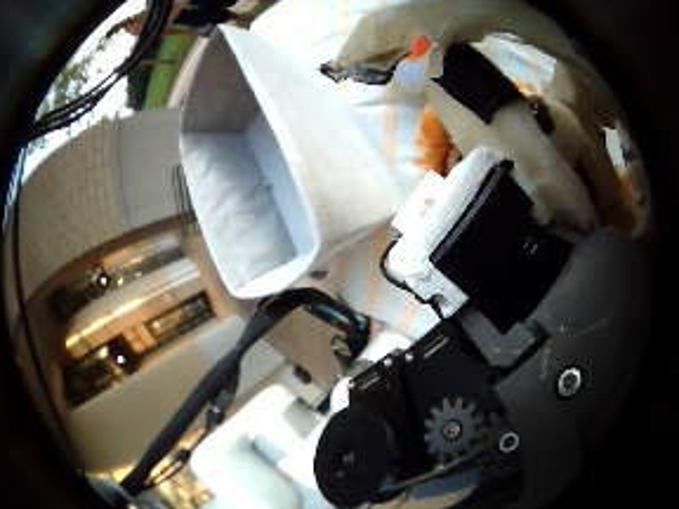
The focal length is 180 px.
From the camera's point of view, is the spot at <218, 161> or the spot at <194, 354> farther away? Answer in a sentence. Comparing how far the spot at <194, 354> and the spot at <218, 161> are from the camera, the farther is the spot at <194, 354>.
From the camera's point of view, is the spot at <253, 265> or the spot at <248, 144> farther away? Answer in a sentence. Comparing how far the spot at <248, 144> and the spot at <253, 265> are from the camera, the farther is the spot at <248, 144>.
From the camera's point of view, is the spot at <291, 331> or the spot at <288, 154> farther away? Answer in a sentence. Comparing how far the spot at <288, 154> and the spot at <291, 331> are from the camera, the farther is the spot at <291, 331>.
Can you tell how far the spot at <373, 300> is from the camera? Answer in a sentence. The estimated depth of the spot at <373, 300> from the camera is 29.4 centimetres.
Calculate the distance from the spot at <288, 154> to the spot at <194, 354>. Answer in a sentence. Measured in 3D, the distance from the spot at <288, 154> to the spot at <194, 354> is 441.5 centimetres.
I'd like to know the distance between the spot at <248, 144> and the spot at <218, 161>. Answer in a sentence. From the spot at <248, 144> to the spot at <218, 161> it is 8.8 centimetres.
Measure the spot at <291, 331> to the spot at <253, 265>, straight line. Answer in a sentence. A string stretched from the spot at <291, 331> to the spot at <253, 265> would measure 232.7 centimetres.
